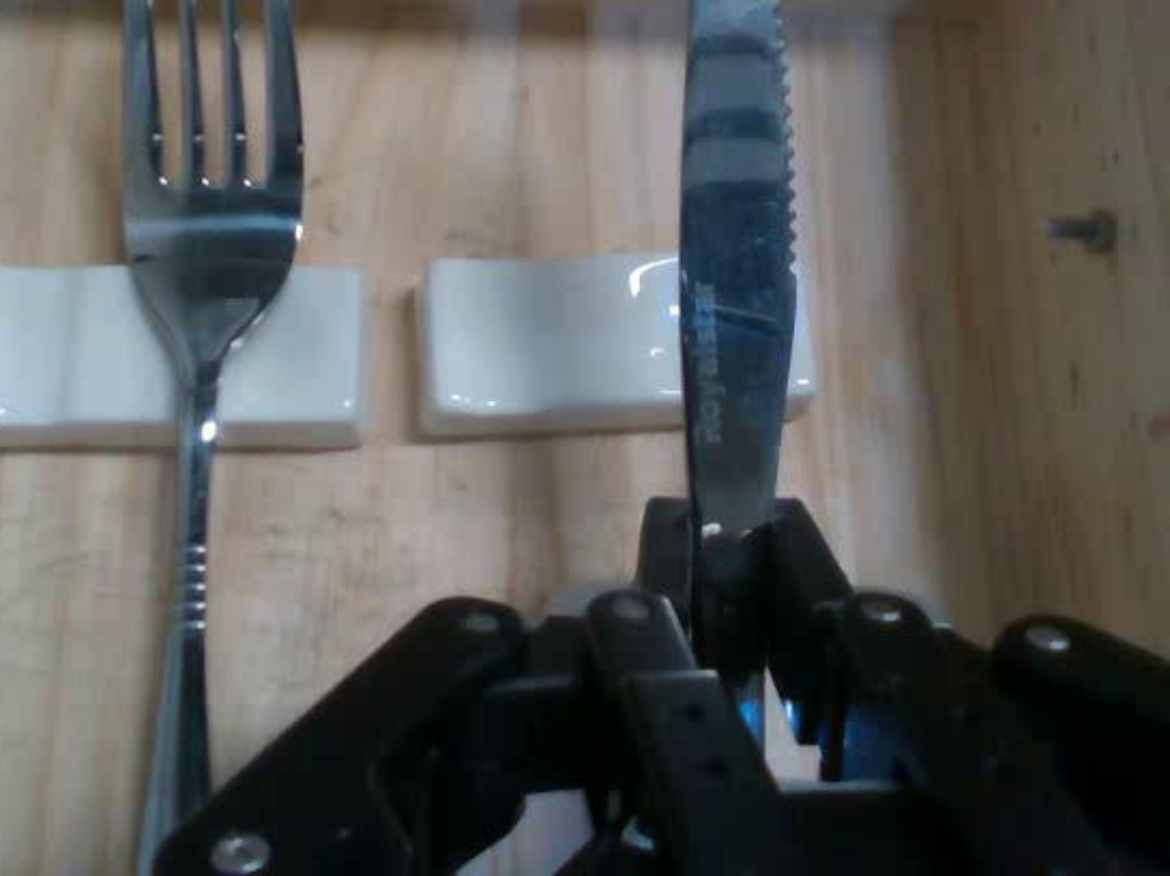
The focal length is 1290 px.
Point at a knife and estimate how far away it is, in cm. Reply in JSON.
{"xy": [737, 286], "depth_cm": 17.6}
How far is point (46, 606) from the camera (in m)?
0.24
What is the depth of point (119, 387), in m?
0.23
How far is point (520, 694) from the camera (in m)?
0.13
